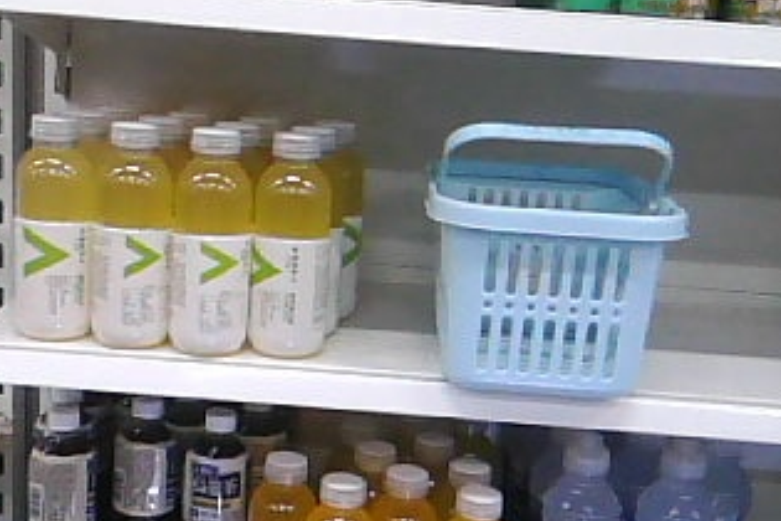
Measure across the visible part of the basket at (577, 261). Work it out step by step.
Real size ≈ 16.1 cm
Endpoints: (442, 256), (658, 265)
Apparent size = √((658 − 442)² + (265 − 256)²) = 216 px
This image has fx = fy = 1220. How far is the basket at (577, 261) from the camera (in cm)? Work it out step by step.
Distance = focal length × real size ÷ apparent size = 1220 × 16.1 ÷ 216 = 90.9 cm
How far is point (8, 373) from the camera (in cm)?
100.0
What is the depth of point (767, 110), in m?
1.261
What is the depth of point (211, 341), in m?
0.996
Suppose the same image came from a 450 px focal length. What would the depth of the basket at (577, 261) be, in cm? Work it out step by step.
Distance = focal length × real size ÷ apparent size = 450 × 16.1 ÷ 216 = 33.5 cm
